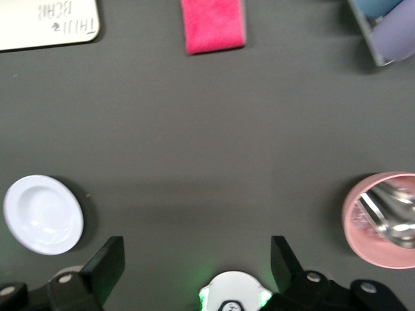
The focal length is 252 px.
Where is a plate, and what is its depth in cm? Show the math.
Position in the image: (43, 214)
Opposite edges: (13, 184), (74, 246)
Apparent size = sqrt((74 - 13)^2 + (246 - 184)^2) = 87 px
Real size: about 22.8 cm
Distance from the camera = focal length * real size / apparent size = 252 * 22.8 / 87 = 66.0 cm
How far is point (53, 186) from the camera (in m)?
0.634
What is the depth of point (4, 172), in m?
0.684
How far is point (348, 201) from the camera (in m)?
0.490
